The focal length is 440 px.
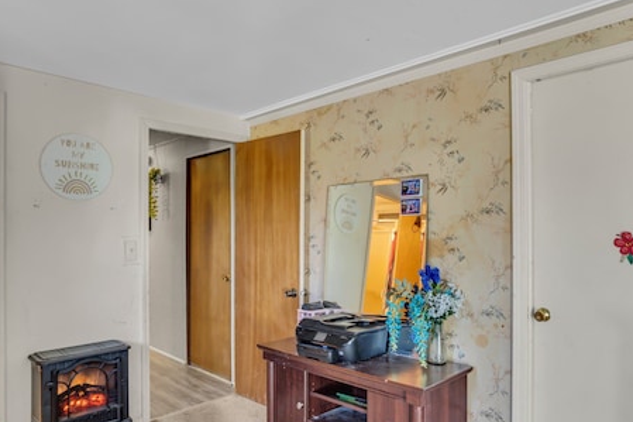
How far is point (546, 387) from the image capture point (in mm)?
2074

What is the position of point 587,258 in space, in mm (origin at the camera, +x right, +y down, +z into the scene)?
(1249, 224, 2000)

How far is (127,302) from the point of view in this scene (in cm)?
303

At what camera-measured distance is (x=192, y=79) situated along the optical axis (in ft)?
9.52

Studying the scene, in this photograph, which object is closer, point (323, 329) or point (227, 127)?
point (323, 329)

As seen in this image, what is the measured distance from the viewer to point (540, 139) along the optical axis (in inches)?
85.3

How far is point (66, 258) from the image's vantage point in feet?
9.17

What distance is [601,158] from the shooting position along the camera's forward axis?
6.51 ft

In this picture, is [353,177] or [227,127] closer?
[353,177]

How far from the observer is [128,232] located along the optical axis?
3.08 m

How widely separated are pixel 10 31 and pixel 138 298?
67.7 inches

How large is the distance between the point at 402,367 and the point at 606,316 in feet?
3.22

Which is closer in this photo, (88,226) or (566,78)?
(566,78)

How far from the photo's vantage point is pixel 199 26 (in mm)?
2178

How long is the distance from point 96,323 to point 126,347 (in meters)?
0.31

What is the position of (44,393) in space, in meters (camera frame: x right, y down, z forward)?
(-1.53, 1.03, 2.45)

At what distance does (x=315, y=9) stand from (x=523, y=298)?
5.51 ft

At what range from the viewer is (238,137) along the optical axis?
3755mm

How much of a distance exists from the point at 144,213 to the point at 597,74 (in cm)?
281

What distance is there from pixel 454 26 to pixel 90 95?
228cm

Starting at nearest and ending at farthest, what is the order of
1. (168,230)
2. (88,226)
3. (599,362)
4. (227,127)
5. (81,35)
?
(599,362)
(81,35)
(88,226)
(227,127)
(168,230)

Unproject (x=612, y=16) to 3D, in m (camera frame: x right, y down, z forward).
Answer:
(1.29, -0.84, 1.95)

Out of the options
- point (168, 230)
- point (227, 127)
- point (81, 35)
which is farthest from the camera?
point (168, 230)
